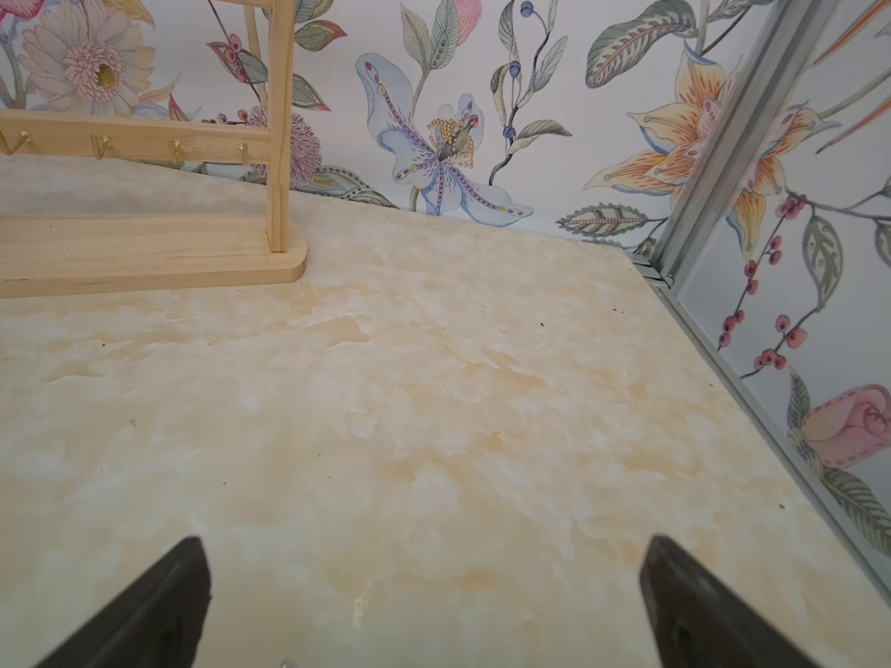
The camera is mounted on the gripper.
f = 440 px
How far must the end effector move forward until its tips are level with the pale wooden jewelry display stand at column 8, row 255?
About 204 millimetres, forward only.
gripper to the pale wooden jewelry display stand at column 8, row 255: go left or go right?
I'd say left.
